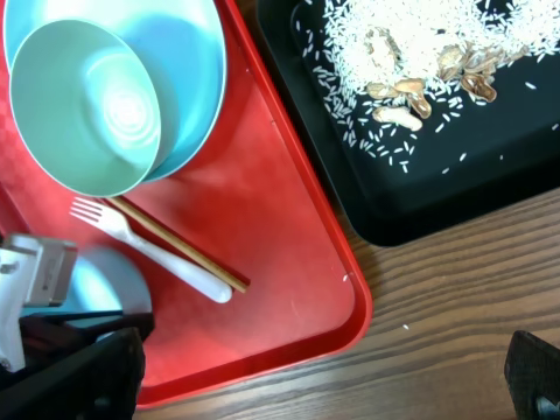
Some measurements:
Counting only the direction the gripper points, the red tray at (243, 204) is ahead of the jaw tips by two hundred ten millimetres.
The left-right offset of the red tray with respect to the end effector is sixty-seven millimetres to the left.
